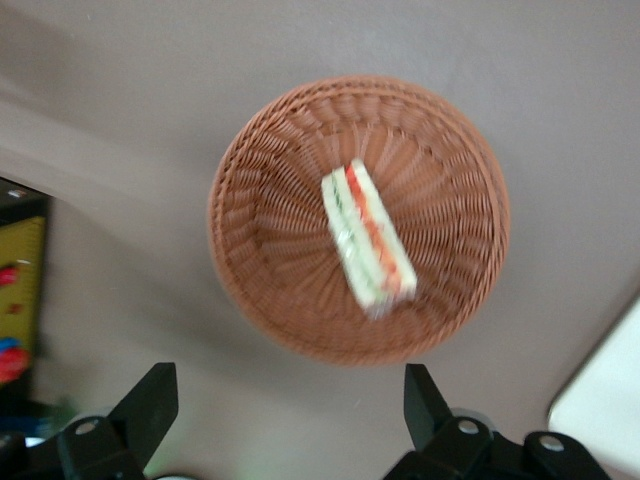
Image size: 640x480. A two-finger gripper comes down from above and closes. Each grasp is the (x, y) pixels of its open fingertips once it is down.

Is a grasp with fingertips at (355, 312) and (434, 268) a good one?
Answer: Yes

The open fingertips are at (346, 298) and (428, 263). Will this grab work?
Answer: Yes

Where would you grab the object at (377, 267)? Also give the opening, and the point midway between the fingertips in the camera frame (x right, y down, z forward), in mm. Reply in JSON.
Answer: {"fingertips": [[340, 276], [417, 249]], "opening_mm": 70, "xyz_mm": [47, 16, 334]}

